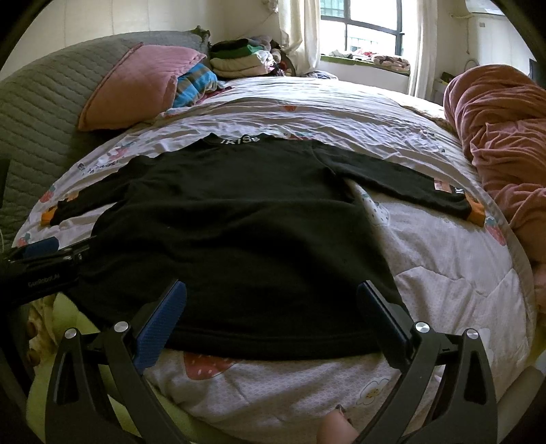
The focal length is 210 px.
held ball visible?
No
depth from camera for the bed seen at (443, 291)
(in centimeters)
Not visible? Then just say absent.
17.0 cm
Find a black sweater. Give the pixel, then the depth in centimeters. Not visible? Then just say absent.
(239, 232), 24.2 cm
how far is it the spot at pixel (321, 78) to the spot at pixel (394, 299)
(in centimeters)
251.7 cm
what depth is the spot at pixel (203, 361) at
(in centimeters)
14.7 cm
